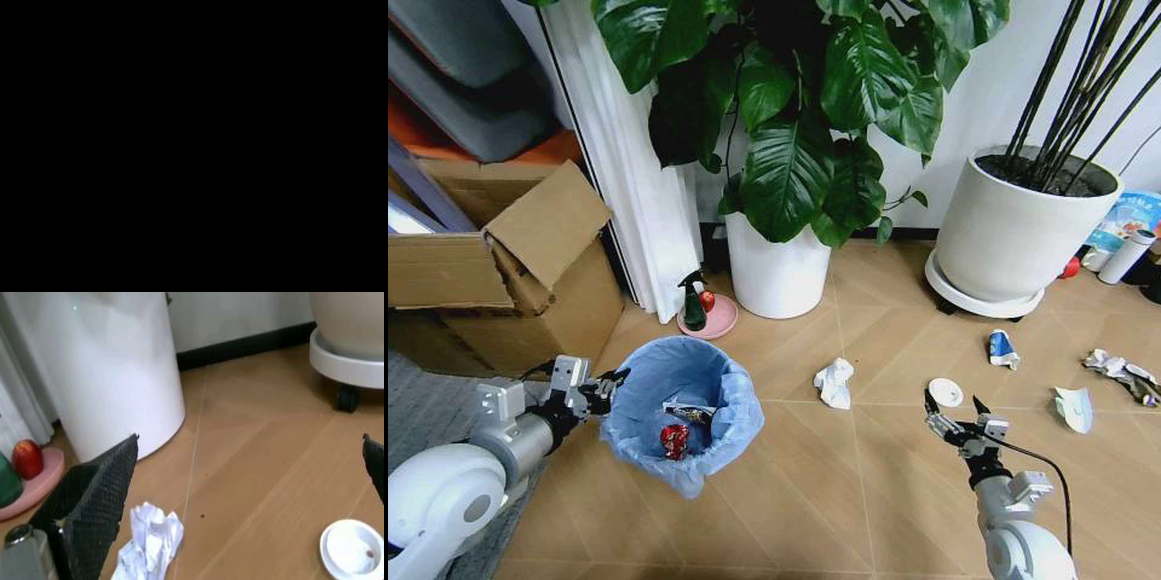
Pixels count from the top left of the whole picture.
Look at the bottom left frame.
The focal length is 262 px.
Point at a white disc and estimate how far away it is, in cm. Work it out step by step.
Pixel: (355, 551)
Endpoints: (331, 576), (376, 532)
Apparent span = √((376 - 331)² + (576 - 532)²) = 63 px
Real span ≈ 9.1 cm
Distance = focal length · real span / apparent span = 262 · 9.1 / 63 = 37.8 cm
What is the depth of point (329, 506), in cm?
47.4
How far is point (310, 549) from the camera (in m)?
0.423
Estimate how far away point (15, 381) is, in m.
0.757
